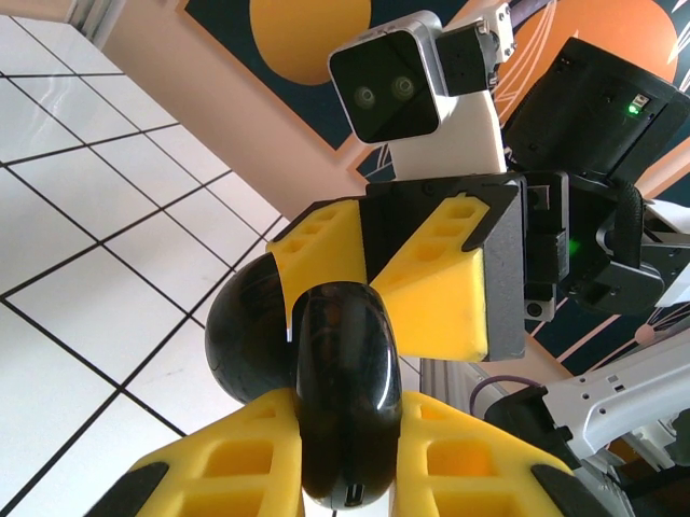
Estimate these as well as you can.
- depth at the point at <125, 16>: 0.649 m
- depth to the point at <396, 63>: 0.159 m
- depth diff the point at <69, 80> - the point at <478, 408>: -0.178 m
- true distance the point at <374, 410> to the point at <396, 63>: 0.133 m
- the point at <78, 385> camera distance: 0.284 m
